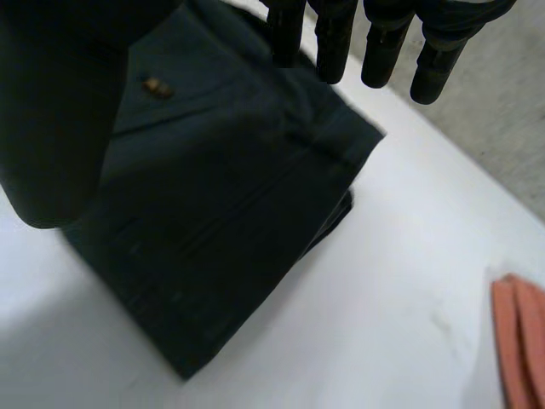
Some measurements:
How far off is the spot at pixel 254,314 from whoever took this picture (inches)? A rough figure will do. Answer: Somewhere near 7 inches.
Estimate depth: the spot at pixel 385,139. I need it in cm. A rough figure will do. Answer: That's 41 centimeters.
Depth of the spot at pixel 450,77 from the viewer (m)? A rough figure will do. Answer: Somewhere near 0.51 meters.
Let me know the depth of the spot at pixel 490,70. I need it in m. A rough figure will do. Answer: The camera is 0.48 meters from the spot at pixel 490,70.
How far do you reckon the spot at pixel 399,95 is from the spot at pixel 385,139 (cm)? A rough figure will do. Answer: About 20 centimeters.
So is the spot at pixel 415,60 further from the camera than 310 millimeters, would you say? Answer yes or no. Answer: Yes.
